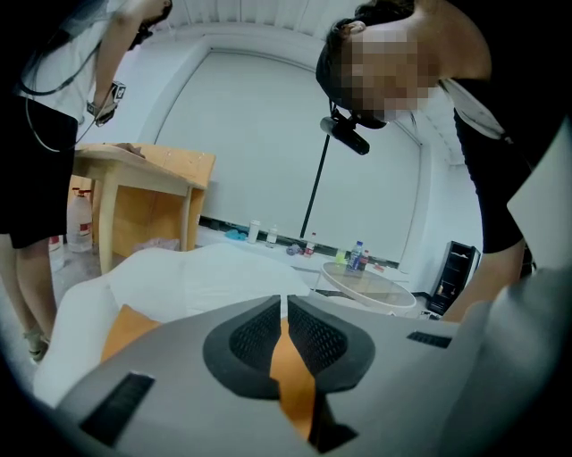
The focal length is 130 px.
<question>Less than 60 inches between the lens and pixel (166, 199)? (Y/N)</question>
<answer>Y</answer>
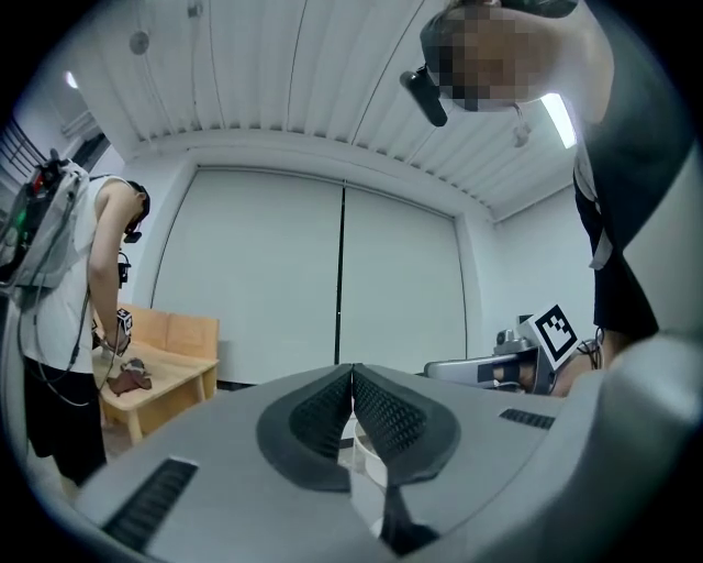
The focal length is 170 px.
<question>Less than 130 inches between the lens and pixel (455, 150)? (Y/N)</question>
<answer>Y</answer>
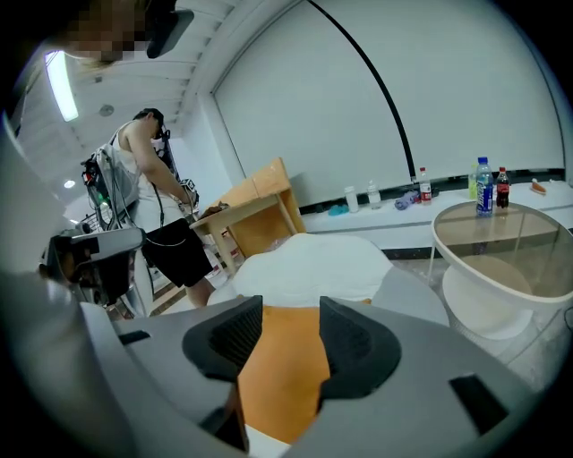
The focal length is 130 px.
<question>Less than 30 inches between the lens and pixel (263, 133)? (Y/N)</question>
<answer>N</answer>
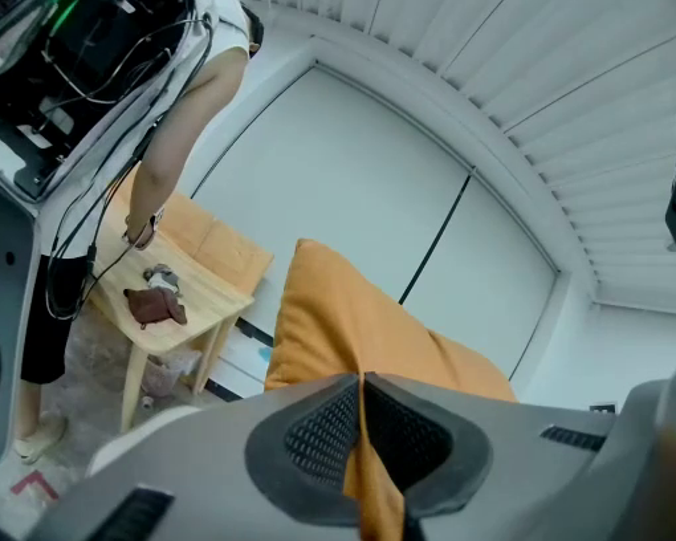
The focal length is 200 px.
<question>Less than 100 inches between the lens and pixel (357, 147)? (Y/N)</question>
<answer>Y</answer>
